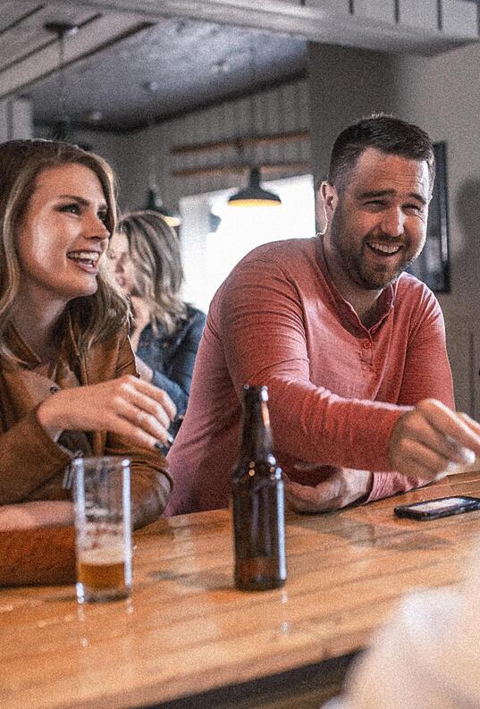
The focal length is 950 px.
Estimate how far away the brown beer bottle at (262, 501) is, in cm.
125.4
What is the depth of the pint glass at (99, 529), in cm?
122.5
